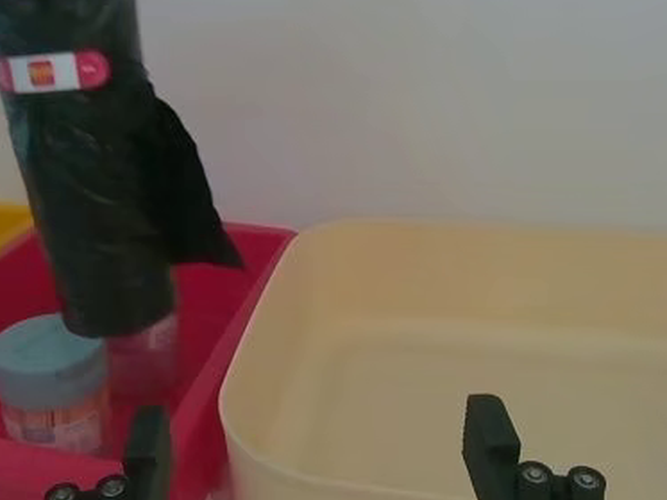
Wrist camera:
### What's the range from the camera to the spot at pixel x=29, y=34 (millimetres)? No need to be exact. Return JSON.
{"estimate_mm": 238}

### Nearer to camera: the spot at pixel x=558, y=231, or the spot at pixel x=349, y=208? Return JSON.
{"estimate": "spot at pixel x=558, y=231"}

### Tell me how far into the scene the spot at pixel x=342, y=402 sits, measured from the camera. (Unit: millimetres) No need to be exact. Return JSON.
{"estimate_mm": 414}

